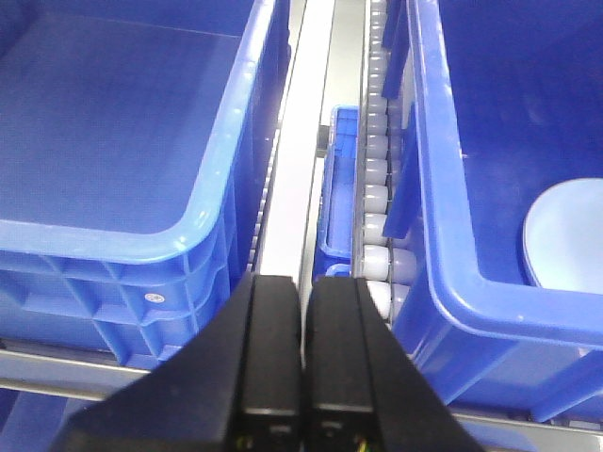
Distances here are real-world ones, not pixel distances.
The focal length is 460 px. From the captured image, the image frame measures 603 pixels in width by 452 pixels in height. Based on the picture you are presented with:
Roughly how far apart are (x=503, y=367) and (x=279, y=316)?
215 mm

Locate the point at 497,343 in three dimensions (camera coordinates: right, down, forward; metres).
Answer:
(0.099, 0.067, 0.226)

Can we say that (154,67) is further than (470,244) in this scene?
Yes

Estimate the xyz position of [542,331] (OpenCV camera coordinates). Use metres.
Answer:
(0.103, 0.052, 0.193)

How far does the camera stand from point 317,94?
0.46 m

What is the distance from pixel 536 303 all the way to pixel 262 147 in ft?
0.84

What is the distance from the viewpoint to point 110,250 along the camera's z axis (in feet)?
0.66

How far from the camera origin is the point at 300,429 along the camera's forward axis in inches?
3.10

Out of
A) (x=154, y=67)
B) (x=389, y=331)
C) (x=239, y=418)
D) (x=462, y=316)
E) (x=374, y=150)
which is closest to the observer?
(x=239, y=418)

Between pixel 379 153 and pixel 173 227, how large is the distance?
336 mm

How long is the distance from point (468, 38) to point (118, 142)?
43.7 cm

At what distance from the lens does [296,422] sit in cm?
7.7

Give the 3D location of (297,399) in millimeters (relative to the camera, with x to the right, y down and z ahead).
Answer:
(1, 33, 79)

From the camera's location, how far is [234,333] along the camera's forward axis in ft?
0.29

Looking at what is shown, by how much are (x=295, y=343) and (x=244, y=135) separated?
21.9 cm

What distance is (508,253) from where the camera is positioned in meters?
0.42

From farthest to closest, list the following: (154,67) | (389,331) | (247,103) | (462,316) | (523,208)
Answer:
(154,67) > (523,208) > (247,103) > (462,316) > (389,331)

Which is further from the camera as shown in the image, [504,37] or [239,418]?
[504,37]

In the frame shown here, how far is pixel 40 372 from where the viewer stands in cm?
35.2

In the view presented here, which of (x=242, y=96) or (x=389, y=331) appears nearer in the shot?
(x=389, y=331)

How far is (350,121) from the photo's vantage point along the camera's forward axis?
3.761 ft

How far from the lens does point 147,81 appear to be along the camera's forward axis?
0.53m

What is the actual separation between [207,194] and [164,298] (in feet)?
0.24
